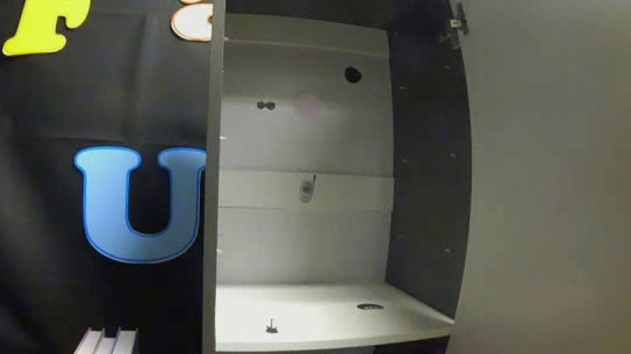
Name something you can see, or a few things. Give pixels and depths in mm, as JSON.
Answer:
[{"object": "cabinet", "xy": [329, 192], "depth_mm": 725}]

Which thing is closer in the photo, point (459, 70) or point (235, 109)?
point (459, 70)

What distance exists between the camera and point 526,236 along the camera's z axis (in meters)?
0.385

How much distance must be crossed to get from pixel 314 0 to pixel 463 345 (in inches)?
26.93

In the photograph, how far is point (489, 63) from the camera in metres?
0.458

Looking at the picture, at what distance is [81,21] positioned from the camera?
2.453ft

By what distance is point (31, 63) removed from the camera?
68.7cm

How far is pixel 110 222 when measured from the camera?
0.739m

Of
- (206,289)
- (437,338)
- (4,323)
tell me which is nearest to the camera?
(206,289)

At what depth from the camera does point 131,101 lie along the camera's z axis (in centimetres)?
78.6

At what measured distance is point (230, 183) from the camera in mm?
669

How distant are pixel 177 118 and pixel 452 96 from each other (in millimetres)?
603

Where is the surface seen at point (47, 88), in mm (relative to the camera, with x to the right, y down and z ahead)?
(-623, -265, 702)

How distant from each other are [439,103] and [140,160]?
643 millimetres

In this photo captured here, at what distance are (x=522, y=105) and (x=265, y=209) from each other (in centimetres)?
48.5

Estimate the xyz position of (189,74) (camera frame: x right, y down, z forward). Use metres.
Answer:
(-0.294, -0.293, 0.848)

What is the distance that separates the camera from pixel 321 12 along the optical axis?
0.700m

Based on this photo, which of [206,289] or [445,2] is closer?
[206,289]
